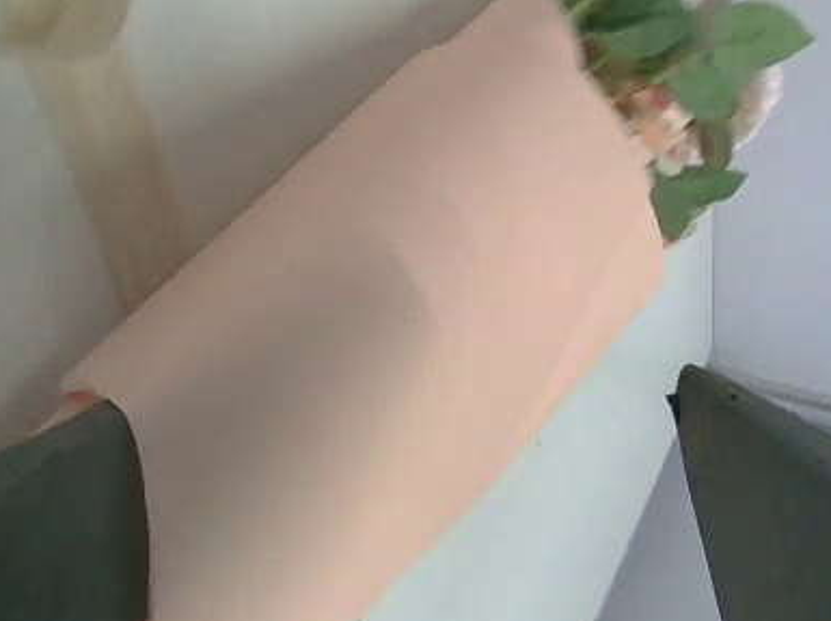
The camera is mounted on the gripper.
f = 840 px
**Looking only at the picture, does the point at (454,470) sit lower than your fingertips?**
Yes.

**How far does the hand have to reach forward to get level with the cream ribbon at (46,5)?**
80 millimetres.

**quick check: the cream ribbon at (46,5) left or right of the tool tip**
Left.

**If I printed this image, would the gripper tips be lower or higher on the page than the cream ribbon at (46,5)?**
Lower.

